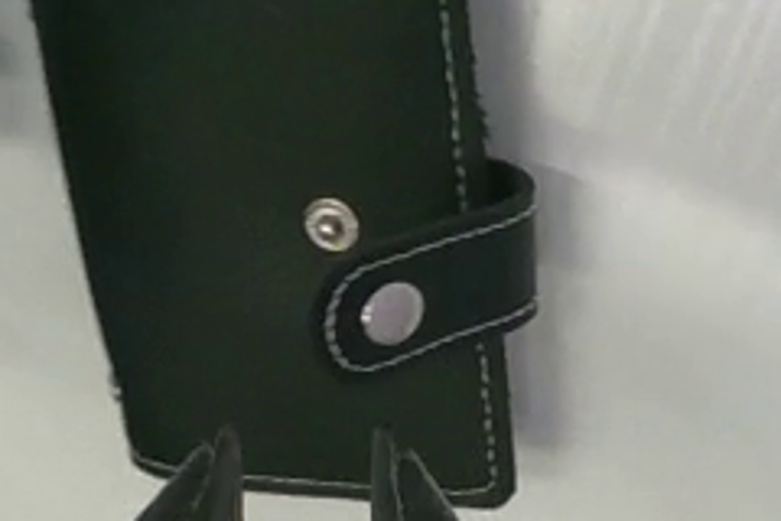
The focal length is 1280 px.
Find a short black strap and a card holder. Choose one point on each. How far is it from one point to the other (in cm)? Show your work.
Short black strap: pixel (447, 284), depth ≈ 19.1 cm
Card holder: pixel (307, 245), depth ≈ 20.7 cm
Offset in the image plane ≈ 2.2 cm
Depth offset = 20.7 - 19.1 = 1.6 cm
Straight-line distance = sqrt(offset in the image plane^2 + depth offset^2) = sqrt(2.2^2 + 1.6^2) = 2.7 cm
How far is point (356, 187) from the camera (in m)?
0.199
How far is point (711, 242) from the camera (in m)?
0.196
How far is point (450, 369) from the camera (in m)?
0.208
